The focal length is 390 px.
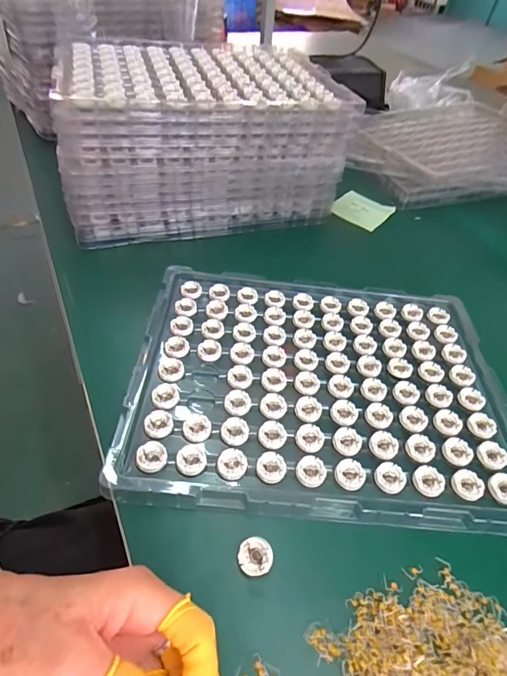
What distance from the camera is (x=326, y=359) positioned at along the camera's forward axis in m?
0.38

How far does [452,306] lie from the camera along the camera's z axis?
1.500ft

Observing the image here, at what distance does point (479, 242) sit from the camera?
2.177 ft

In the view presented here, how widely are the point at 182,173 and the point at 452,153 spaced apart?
48.3cm

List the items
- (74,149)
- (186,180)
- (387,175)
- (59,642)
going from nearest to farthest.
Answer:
(59,642), (74,149), (186,180), (387,175)

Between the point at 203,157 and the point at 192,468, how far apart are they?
1.167ft

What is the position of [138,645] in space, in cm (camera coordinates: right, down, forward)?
(-6.4, 17.1, 21.4)

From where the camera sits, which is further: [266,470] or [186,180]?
[186,180]

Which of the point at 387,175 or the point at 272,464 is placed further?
the point at 387,175

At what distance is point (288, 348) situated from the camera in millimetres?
389

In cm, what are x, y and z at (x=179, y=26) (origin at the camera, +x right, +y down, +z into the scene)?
(-13.6, -57.4, 71.1)

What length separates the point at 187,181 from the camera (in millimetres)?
468

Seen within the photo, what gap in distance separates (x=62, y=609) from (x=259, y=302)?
1.032 ft

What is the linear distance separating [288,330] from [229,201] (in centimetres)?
21.0

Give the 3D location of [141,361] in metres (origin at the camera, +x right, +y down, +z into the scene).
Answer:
(-0.103, 0.022, 0.354)

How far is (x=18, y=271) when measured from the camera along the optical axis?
1.54 metres

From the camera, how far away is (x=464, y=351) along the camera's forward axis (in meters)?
0.41

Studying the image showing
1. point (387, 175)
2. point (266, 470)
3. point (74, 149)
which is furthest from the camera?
point (387, 175)

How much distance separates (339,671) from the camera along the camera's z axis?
23.2cm

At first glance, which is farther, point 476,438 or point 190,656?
point 476,438

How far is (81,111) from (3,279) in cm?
141.5

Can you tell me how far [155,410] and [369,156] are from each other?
22.41 inches

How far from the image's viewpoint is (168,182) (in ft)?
1.52
